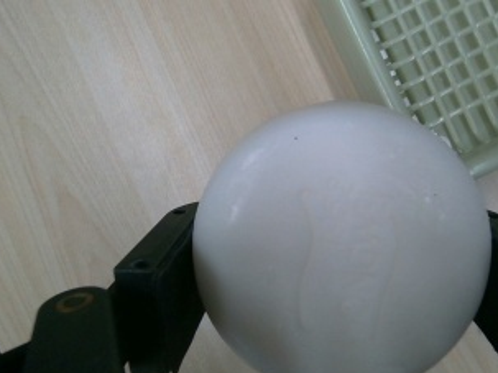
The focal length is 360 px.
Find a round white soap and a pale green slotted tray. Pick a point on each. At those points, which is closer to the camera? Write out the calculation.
Round white soap: at (342, 247), depth ≈ 6.6 cm
Pale green slotted tray: at (497, 69), depth ≈ 15.5 cm
Depths: 6.6 < 15.5
Answer: round white soap
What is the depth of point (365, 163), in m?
0.066
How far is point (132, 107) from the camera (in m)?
0.176
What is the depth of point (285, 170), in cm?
6.7
